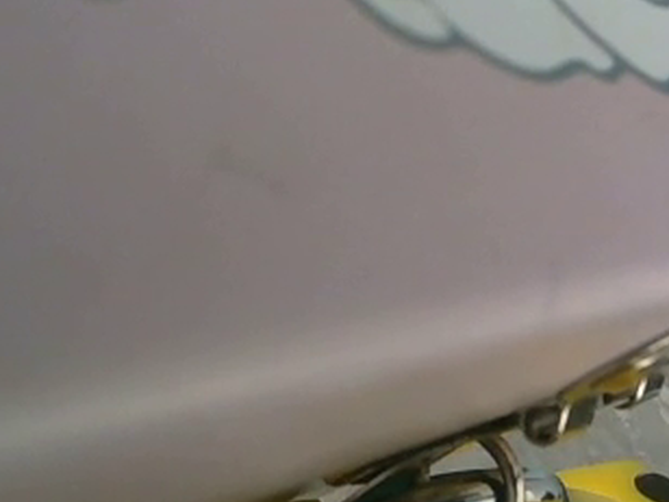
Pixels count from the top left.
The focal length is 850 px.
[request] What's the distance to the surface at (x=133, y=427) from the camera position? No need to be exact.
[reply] 4cm
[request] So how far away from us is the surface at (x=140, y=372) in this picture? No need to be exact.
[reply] 4cm
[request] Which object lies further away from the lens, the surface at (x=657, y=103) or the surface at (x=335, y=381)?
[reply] the surface at (x=657, y=103)
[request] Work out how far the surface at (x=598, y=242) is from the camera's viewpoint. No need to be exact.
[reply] 6cm
